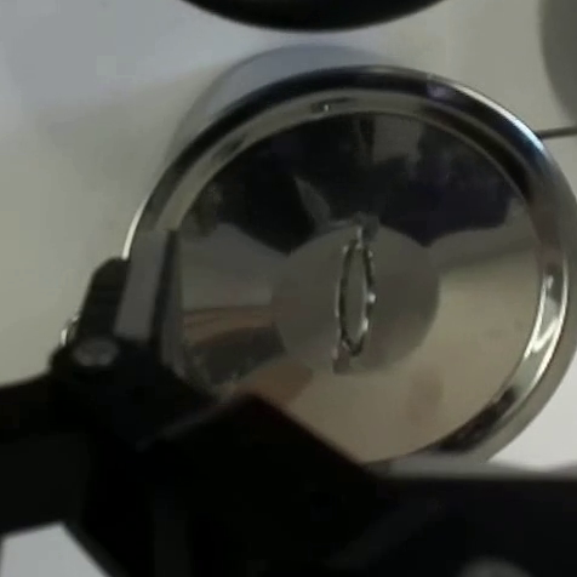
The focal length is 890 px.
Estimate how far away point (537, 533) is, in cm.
8.7
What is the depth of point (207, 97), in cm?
24.0
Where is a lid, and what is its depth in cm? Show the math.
Position in the image: (367, 206)
Edge pixels: (174, 163), (570, 348)
Span in the image = √((570 − 174)² + (348 − 163)²) = 437 px
Physical span ≈ 9.4 cm
Depth = focal length × physical span / span in the image = 890 × 9.4 / 437 = 19.1 cm
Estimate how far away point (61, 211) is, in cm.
24.9
